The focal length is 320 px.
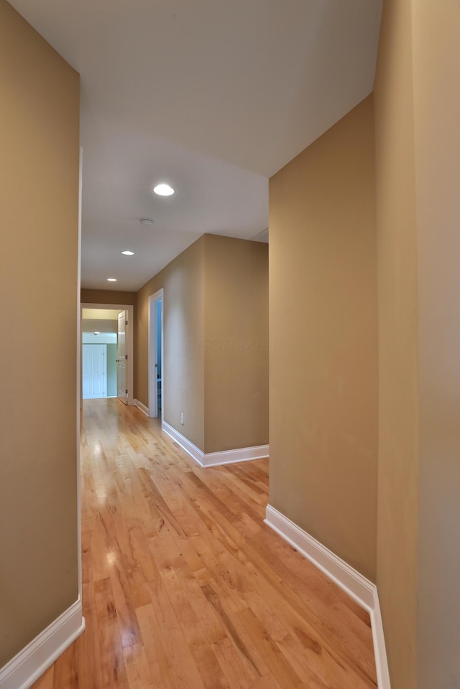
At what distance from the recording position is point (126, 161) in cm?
212

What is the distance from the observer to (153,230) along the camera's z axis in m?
3.44

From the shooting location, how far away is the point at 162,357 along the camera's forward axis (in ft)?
16.5

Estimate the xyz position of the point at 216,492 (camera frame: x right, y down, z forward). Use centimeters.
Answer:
(-12, 130, 283)

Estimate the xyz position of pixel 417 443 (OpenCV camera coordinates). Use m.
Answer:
(0.45, 0.24, 0.77)

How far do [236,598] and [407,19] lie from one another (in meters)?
2.27

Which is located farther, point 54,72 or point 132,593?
point 132,593

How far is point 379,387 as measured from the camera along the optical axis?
147 cm

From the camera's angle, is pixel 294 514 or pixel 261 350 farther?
pixel 261 350

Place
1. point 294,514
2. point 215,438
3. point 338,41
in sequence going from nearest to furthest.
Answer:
1. point 338,41
2. point 294,514
3. point 215,438

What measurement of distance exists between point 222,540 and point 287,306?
160cm

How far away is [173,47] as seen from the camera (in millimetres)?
1316

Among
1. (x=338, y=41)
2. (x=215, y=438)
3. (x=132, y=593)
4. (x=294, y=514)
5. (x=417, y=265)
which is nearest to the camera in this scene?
(x=417, y=265)

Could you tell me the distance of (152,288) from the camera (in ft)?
19.1

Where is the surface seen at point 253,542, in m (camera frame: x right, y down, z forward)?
(0.15, 1.28, 2.09)

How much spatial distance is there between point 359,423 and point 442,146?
1235 mm

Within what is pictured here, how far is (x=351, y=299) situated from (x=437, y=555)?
3.87ft

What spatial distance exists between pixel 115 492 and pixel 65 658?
1.61 metres

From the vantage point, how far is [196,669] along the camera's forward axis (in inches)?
49.1

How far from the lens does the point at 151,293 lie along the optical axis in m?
5.81

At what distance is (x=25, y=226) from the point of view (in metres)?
1.21

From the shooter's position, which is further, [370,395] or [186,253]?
[186,253]

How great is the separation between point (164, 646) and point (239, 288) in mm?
2998
